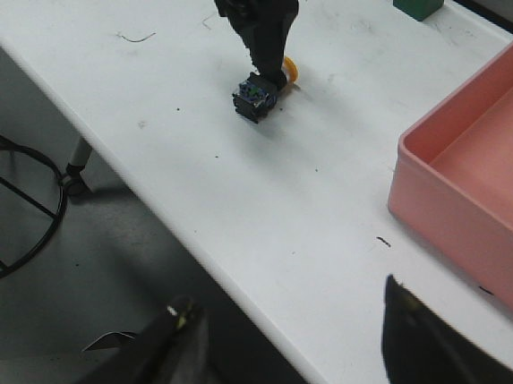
Along the camera's viewing axis, the pink bin at (482, 185) is 447 mm out.
Laterally, the pink bin at (482, 185) lies away from the gripper tips by 194 mm to the right.
